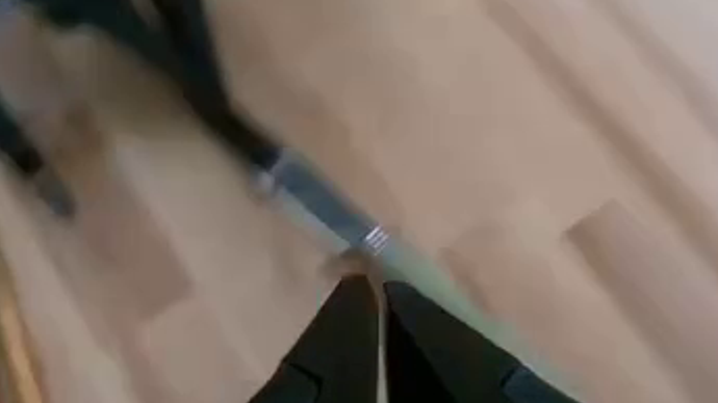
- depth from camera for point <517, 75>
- 12.0 in
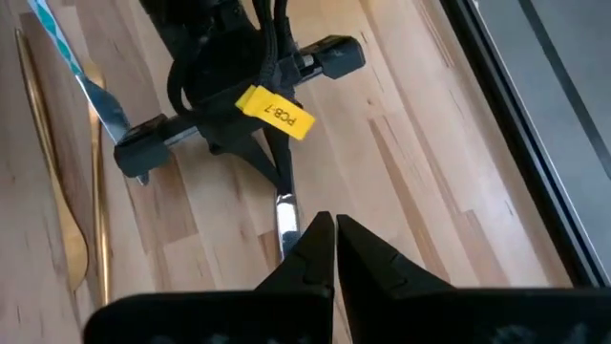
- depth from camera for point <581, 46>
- 61.8 in
